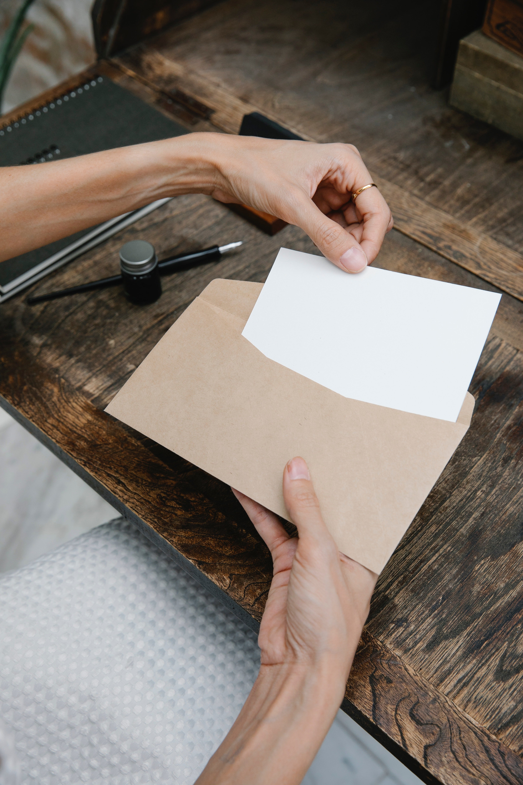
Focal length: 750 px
closer: the black dip pen or the white card corner inside envelope at pixel (374, 333) ... The white card corner inside envelope
camera-to-ink bottle distance ... 50.6 cm
the point at (291, 185) depth (from camera) ... 49.5 cm
